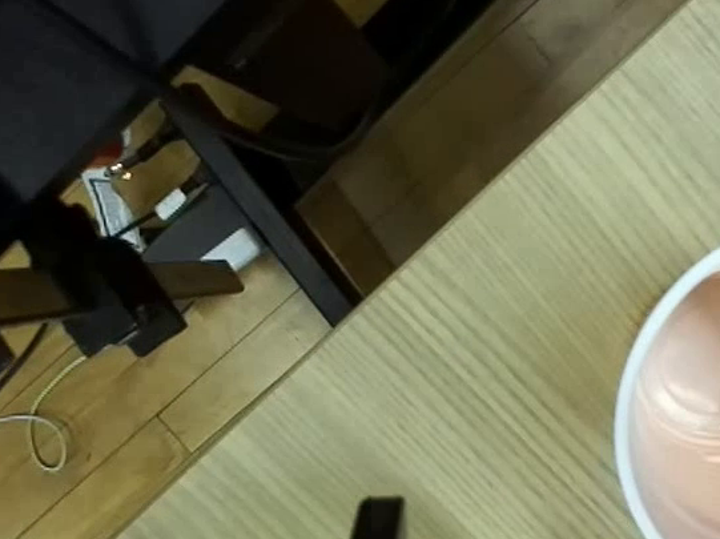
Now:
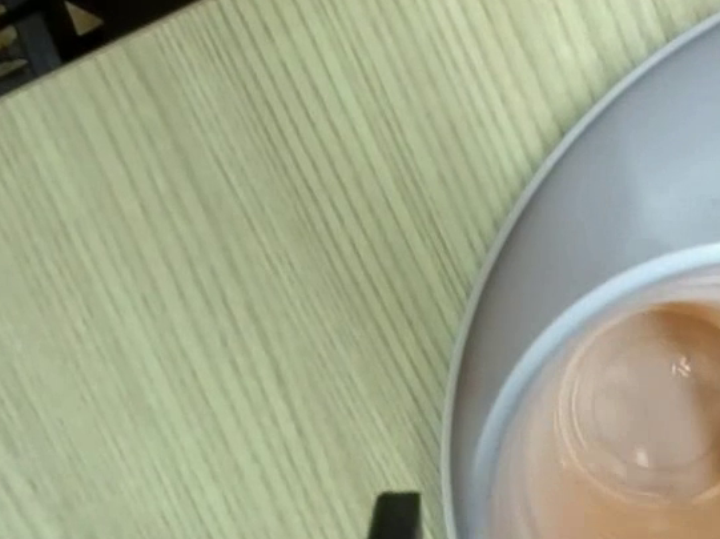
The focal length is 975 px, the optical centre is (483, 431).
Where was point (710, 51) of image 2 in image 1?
out of view
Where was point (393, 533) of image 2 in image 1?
on the gripper
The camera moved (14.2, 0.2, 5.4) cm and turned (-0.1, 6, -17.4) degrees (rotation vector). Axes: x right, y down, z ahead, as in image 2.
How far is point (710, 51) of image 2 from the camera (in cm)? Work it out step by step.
Match in image 1: out of view, so can't triangulate
Depth by eye ≈ 26.0 cm
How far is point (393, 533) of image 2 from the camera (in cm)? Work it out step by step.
Match in image 1: it moves with the camera, so can't triangulate
Depth by eye ≈ 14.2 cm
